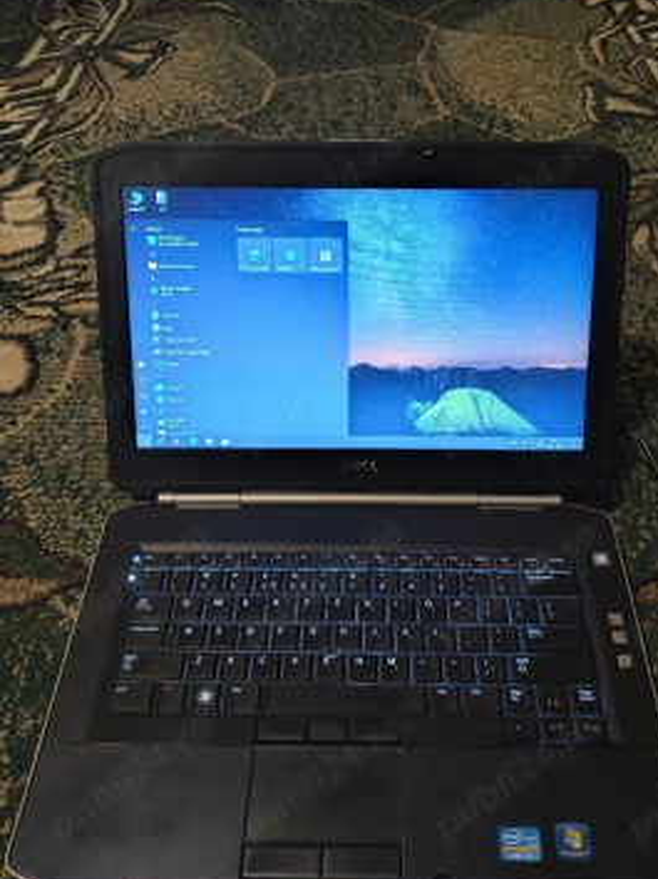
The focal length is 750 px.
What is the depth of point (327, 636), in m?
0.450
